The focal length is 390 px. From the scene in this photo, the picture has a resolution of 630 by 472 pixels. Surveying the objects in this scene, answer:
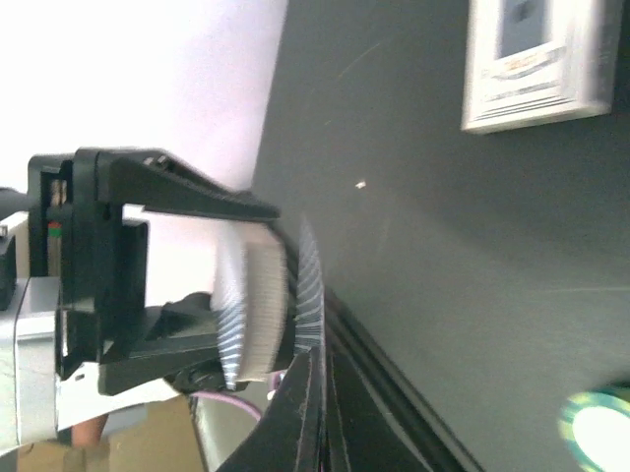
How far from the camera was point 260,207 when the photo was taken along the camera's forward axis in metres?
0.183

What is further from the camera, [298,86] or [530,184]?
[298,86]

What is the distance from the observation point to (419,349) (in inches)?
11.19

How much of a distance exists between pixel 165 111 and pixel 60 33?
14.4cm

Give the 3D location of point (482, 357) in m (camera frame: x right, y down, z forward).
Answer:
(0.107, 0.075, 0.238)

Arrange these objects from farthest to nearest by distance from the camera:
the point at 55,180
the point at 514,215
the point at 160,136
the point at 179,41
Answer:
the point at 160,136
the point at 179,41
the point at 514,215
the point at 55,180

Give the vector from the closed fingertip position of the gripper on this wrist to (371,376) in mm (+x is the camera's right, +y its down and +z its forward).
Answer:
(50, 87, 237)

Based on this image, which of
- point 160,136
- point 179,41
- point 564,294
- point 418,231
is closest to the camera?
point 564,294

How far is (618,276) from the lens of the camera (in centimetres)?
17.6

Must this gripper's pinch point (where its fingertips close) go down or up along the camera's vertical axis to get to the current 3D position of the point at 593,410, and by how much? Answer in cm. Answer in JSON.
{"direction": "down", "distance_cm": 4.3}

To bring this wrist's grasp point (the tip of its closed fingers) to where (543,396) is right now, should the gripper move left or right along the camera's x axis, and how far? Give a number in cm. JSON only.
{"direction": "right", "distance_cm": 12.3}

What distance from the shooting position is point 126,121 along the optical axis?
0.527m

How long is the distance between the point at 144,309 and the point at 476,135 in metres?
0.228

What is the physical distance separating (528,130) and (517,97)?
2.3cm

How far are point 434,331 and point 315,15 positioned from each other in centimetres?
35.4

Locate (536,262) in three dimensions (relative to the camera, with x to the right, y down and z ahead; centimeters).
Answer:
(12.4, 1.4, 20.9)

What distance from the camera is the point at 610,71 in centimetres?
17.7

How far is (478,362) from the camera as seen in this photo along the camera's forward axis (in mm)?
241

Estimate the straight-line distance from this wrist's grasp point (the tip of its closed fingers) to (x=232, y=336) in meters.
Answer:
0.077

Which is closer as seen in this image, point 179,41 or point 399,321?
point 399,321

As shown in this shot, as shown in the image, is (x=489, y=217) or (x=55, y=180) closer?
(x=55, y=180)

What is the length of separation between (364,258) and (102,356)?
22.2 centimetres

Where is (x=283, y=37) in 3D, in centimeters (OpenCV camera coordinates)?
(-3.6, -25.5, 48.8)

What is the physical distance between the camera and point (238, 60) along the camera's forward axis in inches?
21.71

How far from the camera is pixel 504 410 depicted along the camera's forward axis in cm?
22.5

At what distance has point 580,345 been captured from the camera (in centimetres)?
19.0

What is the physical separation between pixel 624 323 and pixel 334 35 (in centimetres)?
34.3
